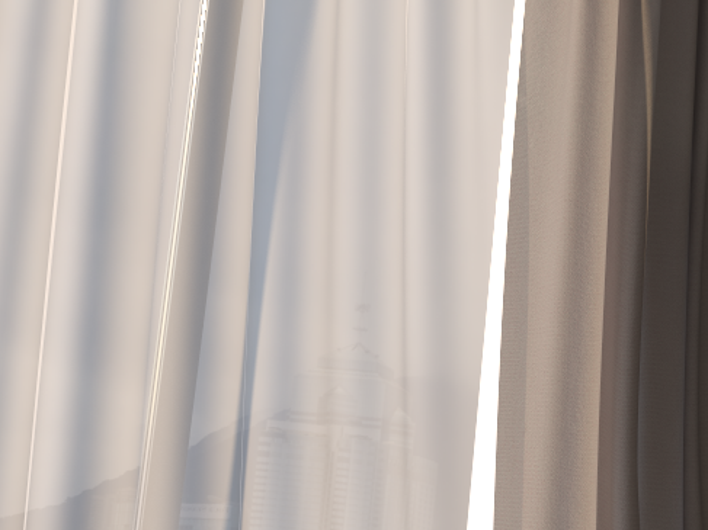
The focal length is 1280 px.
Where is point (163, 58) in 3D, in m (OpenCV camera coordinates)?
(-0.34, -0.38, 2.44)

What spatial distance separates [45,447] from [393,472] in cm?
66

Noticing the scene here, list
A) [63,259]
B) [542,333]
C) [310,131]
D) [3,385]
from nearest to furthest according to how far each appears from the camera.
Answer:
[3,385] < [63,259] < [310,131] < [542,333]

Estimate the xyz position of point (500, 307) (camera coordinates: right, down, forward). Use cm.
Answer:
(32, 9, 279)

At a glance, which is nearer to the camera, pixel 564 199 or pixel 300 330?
pixel 300 330

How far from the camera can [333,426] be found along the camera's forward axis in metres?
2.59

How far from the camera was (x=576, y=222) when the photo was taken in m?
2.85

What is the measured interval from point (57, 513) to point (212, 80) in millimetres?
849

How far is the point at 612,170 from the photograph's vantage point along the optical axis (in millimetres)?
2933

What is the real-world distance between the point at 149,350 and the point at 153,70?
51 cm

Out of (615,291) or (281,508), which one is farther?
(615,291)

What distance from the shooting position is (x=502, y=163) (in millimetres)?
2833

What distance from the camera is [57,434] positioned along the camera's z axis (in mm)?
2397

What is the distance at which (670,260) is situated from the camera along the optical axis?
292 centimetres

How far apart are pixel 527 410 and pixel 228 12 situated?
1025 millimetres

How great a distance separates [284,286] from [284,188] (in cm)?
20

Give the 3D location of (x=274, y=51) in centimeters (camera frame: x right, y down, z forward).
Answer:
(-15, -43, 264)

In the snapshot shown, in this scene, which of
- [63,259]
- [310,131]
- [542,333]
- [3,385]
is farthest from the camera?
[542,333]

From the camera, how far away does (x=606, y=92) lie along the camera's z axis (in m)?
2.88

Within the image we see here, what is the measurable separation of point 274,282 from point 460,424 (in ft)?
1.63

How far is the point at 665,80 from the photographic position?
301 centimetres

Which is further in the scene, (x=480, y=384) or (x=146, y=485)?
(x=480, y=384)

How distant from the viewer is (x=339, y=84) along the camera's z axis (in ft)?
8.78
